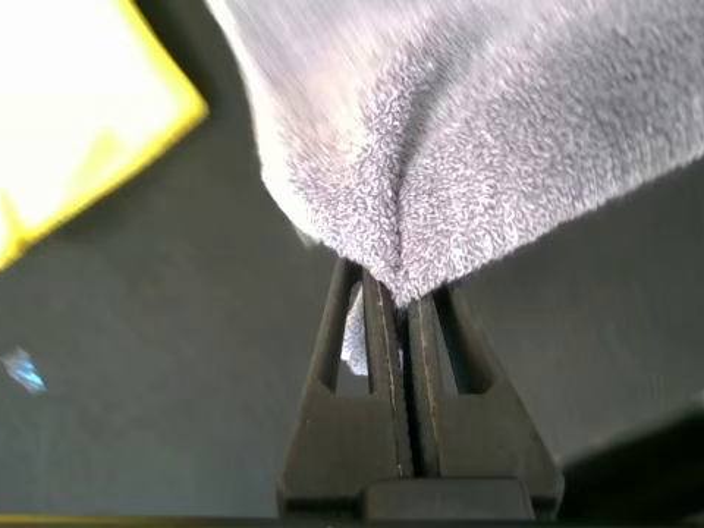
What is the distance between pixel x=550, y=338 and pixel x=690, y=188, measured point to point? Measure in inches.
Roughly 3.9 inches.
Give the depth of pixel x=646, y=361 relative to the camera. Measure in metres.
Roughly 0.260 metres.
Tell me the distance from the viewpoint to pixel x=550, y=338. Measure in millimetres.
Roughly 259 millimetres.
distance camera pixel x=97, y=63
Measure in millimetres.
Roughly 186 millimetres.
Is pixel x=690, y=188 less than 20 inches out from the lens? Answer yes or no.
Yes.
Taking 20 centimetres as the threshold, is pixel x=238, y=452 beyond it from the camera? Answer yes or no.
Yes.
